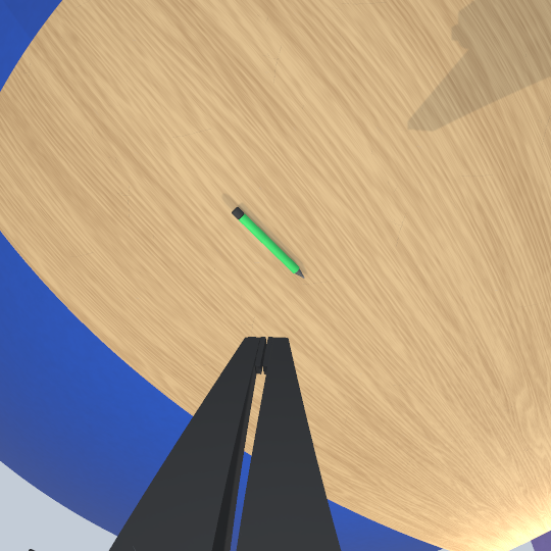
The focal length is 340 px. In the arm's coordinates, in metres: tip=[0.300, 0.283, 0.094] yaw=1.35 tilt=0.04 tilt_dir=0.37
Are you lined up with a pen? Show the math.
Pen: pixel (266, 241)
Spot straight below the gripper: (285, 226)
Offset right in the image ≈ -0.015 m
Offset up in the image ≈ -0.011 m
Image right, in the arm's axes = (cos(yaw), sin(yaw)) = (cos(1.35), sin(1.35)) = (0.219, 0.976)
Image up, in the arm's axes = (-sin(yaw), cos(yaw)) = (-0.976, 0.219)
Move = offset right × image right + offset up × image up = -0.015 × (0.219, 0.976) + (-0.011) × (-0.976, 0.219) = (0.007, -0.017) m
Target = tip + move = (0.300, 0.283) + (0.007, -0.017) = (0.307, 0.266) m
Length of the move = √(0.007² + (-0.017)²) = 0.018 m
Lined up (within 0.02 m)? 0.018 < 0.02, so yes
